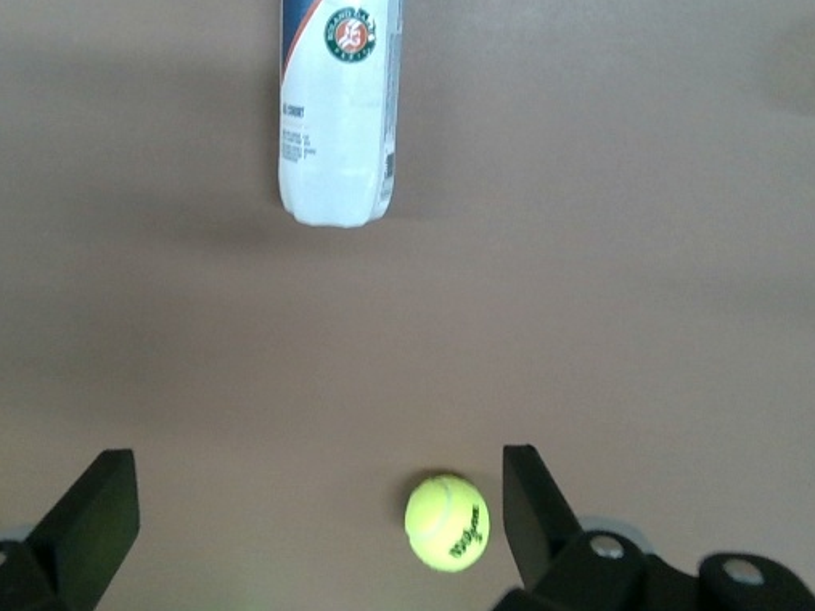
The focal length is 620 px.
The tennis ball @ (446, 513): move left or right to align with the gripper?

Left.

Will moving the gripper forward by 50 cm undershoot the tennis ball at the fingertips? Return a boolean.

False

